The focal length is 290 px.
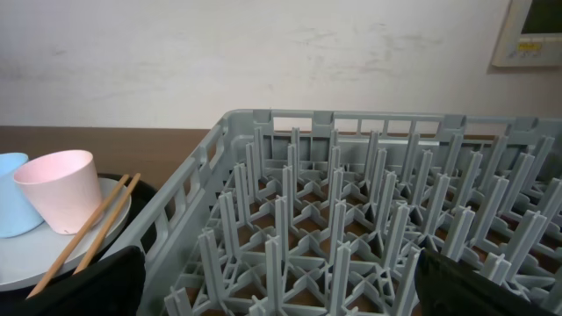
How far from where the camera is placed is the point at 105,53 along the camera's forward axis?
0.597m

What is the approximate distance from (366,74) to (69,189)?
514 millimetres

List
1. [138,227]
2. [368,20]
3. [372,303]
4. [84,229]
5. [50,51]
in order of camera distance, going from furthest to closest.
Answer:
1. [50,51]
2. [368,20]
3. [84,229]
4. [372,303]
5. [138,227]

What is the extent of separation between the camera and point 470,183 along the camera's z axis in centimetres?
35.3

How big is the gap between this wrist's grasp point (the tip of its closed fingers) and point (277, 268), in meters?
0.140

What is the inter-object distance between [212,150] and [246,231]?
13.9cm

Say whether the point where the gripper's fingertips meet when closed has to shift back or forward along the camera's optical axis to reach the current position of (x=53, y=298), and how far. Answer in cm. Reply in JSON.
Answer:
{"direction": "back", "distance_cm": 3.4}

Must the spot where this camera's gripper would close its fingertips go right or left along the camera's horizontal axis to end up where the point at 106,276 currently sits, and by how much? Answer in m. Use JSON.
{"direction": "left", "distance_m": 0.045}

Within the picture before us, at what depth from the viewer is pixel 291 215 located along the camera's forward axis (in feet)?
1.124

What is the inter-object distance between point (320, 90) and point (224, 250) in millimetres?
397

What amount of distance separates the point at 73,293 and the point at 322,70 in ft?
1.832

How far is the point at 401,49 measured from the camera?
20.91 inches

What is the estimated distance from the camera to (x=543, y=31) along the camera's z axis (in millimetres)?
477

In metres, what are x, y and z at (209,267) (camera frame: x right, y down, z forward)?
(-0.057, 0.091, 0.235)

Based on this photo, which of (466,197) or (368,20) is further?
(368,20)

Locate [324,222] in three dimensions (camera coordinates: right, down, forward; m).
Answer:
(0.055, 0.078, 0.342)

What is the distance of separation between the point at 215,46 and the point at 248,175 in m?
0.313

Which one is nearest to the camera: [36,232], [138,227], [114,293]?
[114,293]

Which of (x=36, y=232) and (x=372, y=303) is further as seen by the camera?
(x=36, y=232)

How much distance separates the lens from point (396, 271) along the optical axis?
27.1cm

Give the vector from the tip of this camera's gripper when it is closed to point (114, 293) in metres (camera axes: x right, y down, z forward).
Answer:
(-0.046, 0.003, -0.016)

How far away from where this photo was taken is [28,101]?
671 mm

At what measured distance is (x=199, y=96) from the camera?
620 mm

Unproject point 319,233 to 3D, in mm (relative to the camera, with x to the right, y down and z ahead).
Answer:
(46, 85, 321)

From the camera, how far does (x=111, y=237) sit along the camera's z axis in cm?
33.3

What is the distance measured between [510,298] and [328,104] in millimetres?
556
